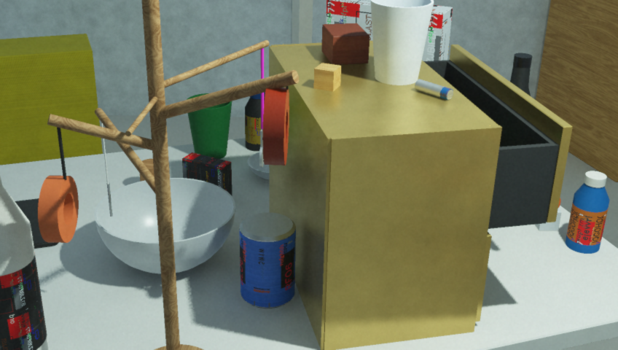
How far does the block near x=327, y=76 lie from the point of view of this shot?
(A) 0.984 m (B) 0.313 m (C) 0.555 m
A

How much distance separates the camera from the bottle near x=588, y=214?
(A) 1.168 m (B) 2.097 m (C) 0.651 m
A

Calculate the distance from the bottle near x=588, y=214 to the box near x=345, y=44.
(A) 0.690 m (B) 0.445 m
B

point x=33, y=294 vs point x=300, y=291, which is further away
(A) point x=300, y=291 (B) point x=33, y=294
A

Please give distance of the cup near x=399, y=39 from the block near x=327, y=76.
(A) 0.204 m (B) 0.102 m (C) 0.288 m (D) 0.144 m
B

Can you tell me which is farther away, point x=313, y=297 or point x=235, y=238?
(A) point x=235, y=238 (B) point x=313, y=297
A

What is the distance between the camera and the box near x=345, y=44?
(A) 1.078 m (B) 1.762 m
A

